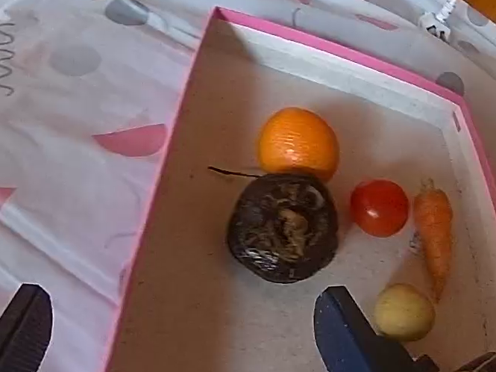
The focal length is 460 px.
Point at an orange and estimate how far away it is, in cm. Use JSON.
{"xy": [294, 138], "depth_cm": 19.5}
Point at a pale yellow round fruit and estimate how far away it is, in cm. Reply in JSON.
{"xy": [402, 314], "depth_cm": 16.6}
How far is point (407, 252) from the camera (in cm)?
21.1
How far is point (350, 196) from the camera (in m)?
0.21
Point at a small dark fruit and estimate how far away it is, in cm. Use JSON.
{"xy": [282, 233], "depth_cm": 17.1}
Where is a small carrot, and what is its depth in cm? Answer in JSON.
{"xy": [431, 206], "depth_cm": 21.3}
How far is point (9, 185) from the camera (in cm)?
19.0
